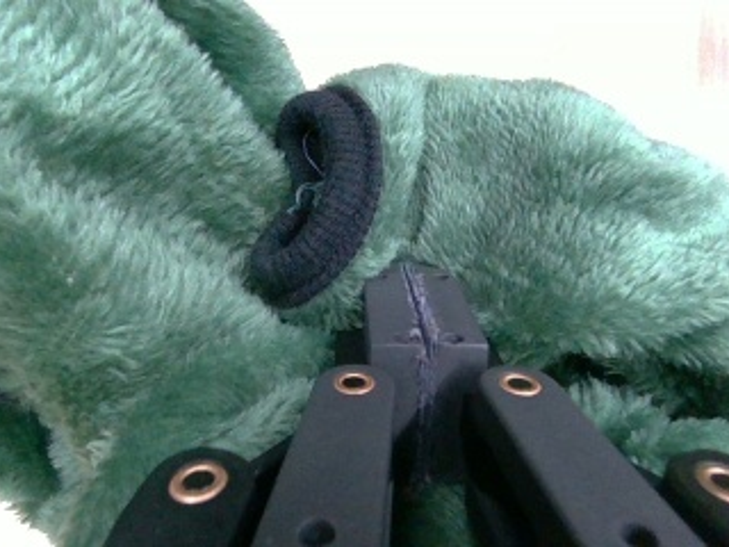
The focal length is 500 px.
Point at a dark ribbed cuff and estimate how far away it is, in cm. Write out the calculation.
Position in the image: (320, 194)
Opposite edges: (295, 305), (345, 87)
Size in the image = √((345 - 295)² + (305 - 87)²) = 224 px
Physical size ≈ 4.2 cm
Distance from the camera = focal length · physical size / size in the image = 500 · 4.2 / 224 = 9.4 cm
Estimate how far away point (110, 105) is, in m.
0.07
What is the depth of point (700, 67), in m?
0.18
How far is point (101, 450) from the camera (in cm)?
7.4
